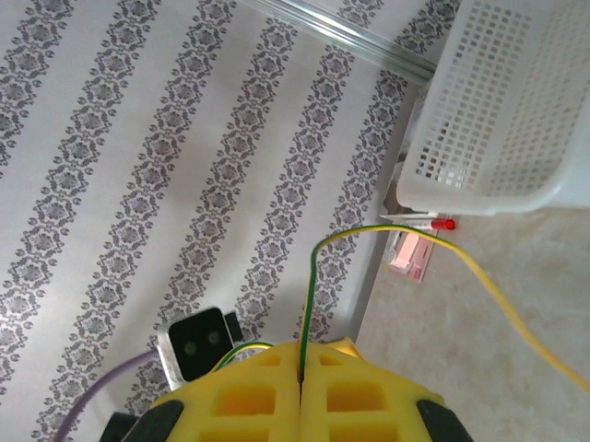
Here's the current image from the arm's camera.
Input: Which lies at a shorter distance from the camera: the spot at pixel <34, 140> or the spot at pixel <188, 361>? Reply in plain English.
Output: The spot at pixel <188, 361> is closest.
Input: Compared with the spot at pixel <289, 168>, is the spot at pixel <477, 133> closer to the camera?
Output: yes
Input: I need to know: is the spot at pixel <560, 230> over 82 centimetres from the camera?
Output: no
Input: Judging from the image, how far is the spot at pixel <477, 133> from the spot at pixel <34, 140>, in centimeters? Reply in plain English.
Output: They're about 73.7 centimetres apart.
Input: Estimate the camera's range to the spot at pixel <107, 41>. (in centimeters) Reply in plain English.
Output: The depth is 68.1 centimetres.
Input: What's the distance between the spot at pixel <289, 168> and the spot at pixel <560, 230>, in centimeters? Reply in plain English.
Output: Roughly 49.8 centimetres.
Input: what's the real distance the spot at pixel <107, 41> to the spot at pixel <300, 205>
(in centimeters) Reply in plain English.
Output: roughly 48.4 centimetres
Input: What's the z-distance of the spot at pixel <300, 205> from the camera, in centimeters? Reply in plain English.
Output: Roughly 75.5 centimetres from the viewpoint.
